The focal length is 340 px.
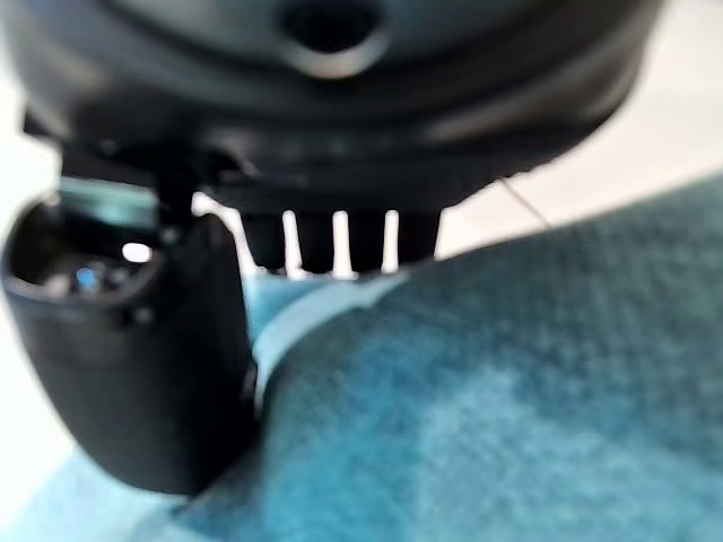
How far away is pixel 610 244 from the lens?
0.071m

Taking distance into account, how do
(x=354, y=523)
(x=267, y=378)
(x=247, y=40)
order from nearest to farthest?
1. (x=247, y=40)
2. (x=354, y=523)
3. (x=267, y=378)

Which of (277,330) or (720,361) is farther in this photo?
(277,330)

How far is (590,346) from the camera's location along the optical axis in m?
0.063

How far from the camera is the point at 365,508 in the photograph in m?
0.064

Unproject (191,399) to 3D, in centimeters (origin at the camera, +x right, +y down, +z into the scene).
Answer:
(-3.4, 2.4, 7.0)

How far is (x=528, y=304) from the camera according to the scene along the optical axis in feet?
0.238

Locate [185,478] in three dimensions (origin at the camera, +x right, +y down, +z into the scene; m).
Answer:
(-0.041, 0.046, 0.081)

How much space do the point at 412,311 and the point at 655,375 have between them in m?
0.043

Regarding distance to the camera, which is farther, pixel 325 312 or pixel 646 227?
pixel 325 312

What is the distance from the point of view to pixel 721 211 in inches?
2.50

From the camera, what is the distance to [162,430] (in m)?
0.070

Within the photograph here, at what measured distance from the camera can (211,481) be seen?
8.6cm

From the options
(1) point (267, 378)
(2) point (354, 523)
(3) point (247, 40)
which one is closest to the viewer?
(3) point (247, 40)

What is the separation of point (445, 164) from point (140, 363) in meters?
0.067

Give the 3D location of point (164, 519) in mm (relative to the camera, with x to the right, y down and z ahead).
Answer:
(-52, 63, 90)

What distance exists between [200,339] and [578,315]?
0.241 ft

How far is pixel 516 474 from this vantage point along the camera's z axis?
0.053m

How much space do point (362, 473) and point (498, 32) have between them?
0.249 ft

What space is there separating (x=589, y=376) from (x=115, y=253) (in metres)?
0.090

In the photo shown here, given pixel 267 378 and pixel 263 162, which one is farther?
pixel 267 378

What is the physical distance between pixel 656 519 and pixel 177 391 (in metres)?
0.082

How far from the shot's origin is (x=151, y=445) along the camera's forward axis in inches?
2.82
